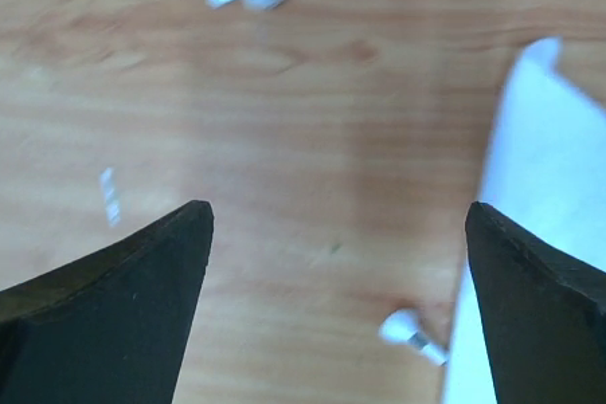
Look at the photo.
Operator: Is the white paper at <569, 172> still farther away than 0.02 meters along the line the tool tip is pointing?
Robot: Yes
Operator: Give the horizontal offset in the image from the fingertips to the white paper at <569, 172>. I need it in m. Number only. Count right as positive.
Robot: 0.09
